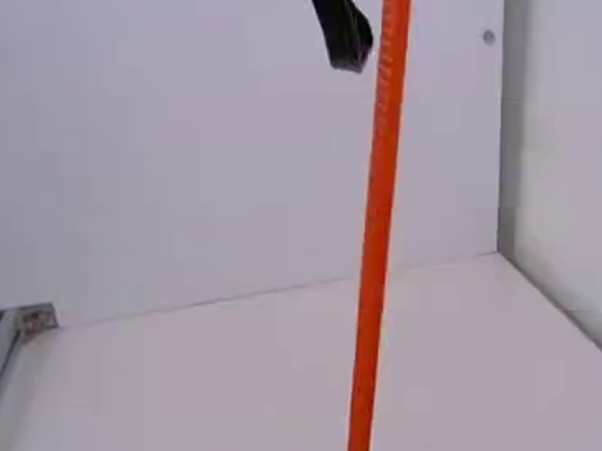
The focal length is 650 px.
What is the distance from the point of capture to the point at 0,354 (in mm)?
752

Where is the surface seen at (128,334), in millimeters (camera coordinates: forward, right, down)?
(824, -217, 138)

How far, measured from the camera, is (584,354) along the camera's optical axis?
27.36 inches

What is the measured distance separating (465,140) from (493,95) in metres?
0.067

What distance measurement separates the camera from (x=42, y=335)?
0.841m

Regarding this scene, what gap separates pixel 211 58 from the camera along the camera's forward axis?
2.506ft

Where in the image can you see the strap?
[373, 242]

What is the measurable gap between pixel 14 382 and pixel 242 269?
305 millimetres

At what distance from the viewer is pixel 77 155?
0.779 meters

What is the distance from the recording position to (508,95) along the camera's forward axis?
862 mm

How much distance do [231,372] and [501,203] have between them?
45.1 centimetres

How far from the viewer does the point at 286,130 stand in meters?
0.810

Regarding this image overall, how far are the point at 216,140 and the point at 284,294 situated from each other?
226mm

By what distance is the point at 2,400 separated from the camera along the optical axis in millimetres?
720

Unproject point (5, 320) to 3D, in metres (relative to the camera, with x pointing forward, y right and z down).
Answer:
(0.815, -0.366, 0.119)

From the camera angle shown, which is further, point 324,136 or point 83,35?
point 324,136

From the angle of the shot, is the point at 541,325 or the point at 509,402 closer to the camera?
the point at 509,402

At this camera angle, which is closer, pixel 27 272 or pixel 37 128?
pixel 37 128
